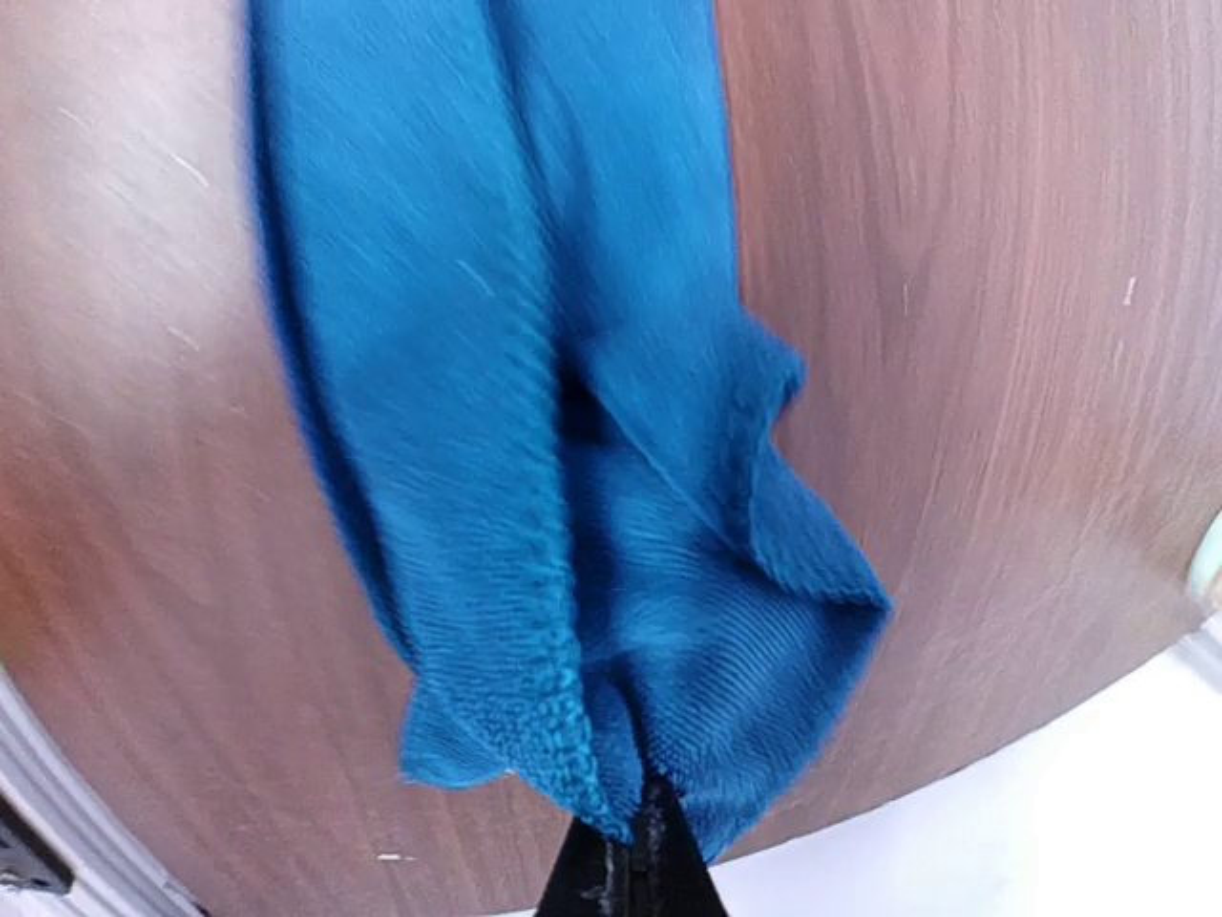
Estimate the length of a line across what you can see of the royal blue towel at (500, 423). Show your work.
Actual size ≈ 10.7 cm
Edges: (322, 476), (778, 342)
Size in the image = √((778 − 322)² + (476 − 342)²) = 475 px
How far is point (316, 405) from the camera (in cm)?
12.4
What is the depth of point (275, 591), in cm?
14.3
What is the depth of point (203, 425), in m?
0.122
